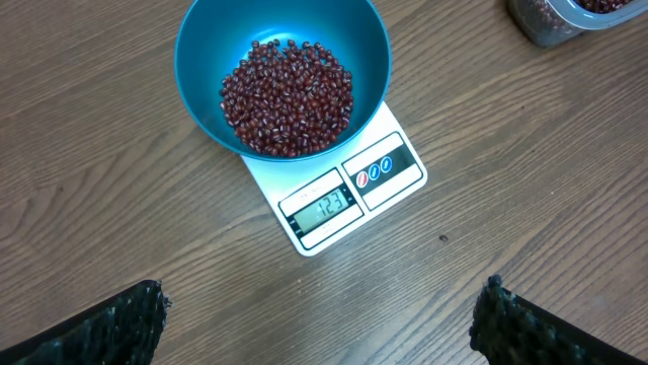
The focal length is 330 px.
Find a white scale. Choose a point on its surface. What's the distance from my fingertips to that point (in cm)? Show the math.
Where the fingertips would meet: at (322, 300), depth: about 9.5 cm
White scale: at (329, 192), depth: about 32.2 cm
Forward = object depth - fingertip depth = 32.2 - 9.5 = 22.7 cm
Right of the fingertips: about 0.5 cm
Down from the fingertips: about -2.5 cm
Distance = sqrt(forward^2 + right^2 + down^2) = sqrt(22.7^2 + 0.5^2 + (-2.5)^2) = 22.8 cm
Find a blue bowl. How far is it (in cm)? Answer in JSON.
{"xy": [224, 23], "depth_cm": 29.0}
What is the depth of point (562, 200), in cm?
35.5
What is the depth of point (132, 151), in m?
0.338
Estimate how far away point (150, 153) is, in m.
0.338
